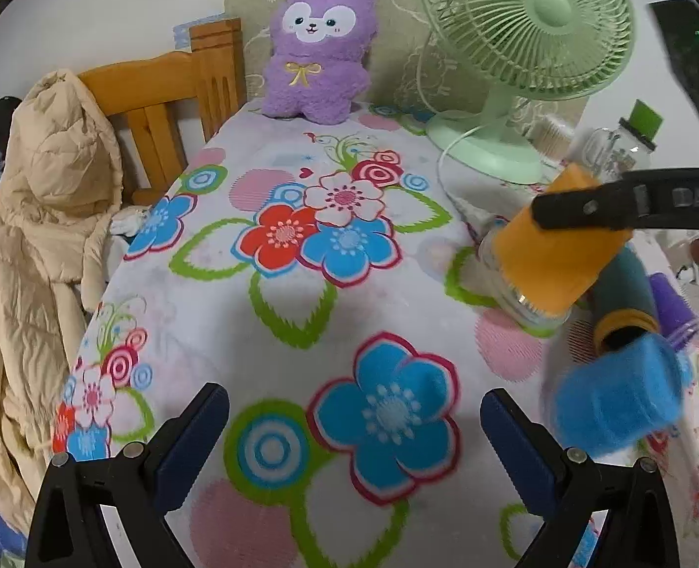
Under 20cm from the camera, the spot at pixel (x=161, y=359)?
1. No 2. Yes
2
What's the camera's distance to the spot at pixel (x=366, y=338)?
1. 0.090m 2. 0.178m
2
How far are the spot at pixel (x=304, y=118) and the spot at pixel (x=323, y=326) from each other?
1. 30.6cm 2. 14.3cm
1
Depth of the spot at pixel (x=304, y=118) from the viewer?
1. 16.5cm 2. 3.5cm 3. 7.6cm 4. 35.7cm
4
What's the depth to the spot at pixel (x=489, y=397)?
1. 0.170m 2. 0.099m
2
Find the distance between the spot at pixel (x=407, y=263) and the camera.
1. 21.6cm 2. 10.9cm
1
